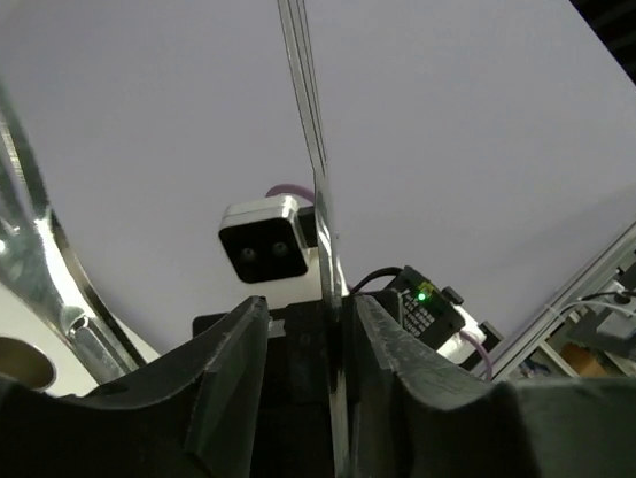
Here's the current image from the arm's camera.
[request] Compute the depth difference, point (301, 156) minus the small metal cup @ (7, 364). Use centimeters.
[reply] approx. 36.5cm
[request] how far away is point (171, 432) from the camera in this shot
Use centimeters.
[reply] approx. 6.0cm
[request] In this picture, how far from the camera is point (185, 272) in centimeters?
[reply] approx. 80.6cm
[request] Report the depth value at point (353, 176). Use centimeters.
[reply] approx. 79.7cm
[request] Which is at a greater distance from the camera, point (193, 449) or point (181, 10)?
[reply] point (181, 10)
